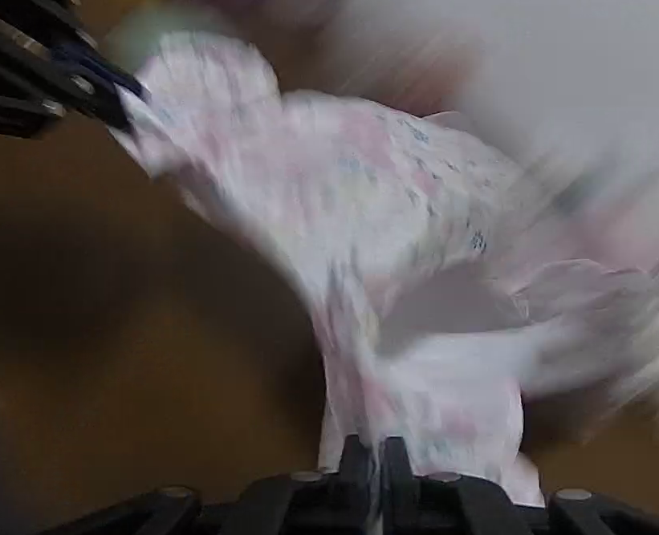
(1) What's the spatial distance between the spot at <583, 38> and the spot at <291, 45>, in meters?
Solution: 0.462 meters.
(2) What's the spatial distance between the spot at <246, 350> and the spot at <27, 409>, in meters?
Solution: 0.152 meters.
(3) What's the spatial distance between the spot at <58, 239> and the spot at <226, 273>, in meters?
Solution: 0.128 meters.
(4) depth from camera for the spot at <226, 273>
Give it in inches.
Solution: 17.6 inches.
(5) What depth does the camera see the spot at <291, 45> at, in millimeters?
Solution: 948 millimeters.
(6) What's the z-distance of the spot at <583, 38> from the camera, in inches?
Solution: 31.4 inches.
